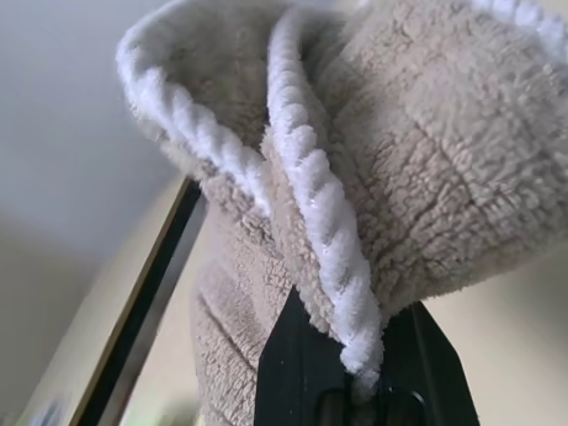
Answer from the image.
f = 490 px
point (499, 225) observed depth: 9.0 centimeters
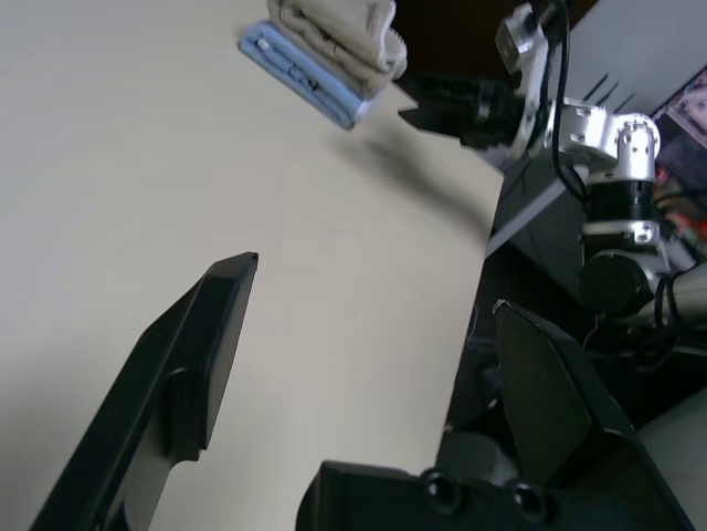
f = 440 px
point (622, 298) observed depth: 41.8 centimeters
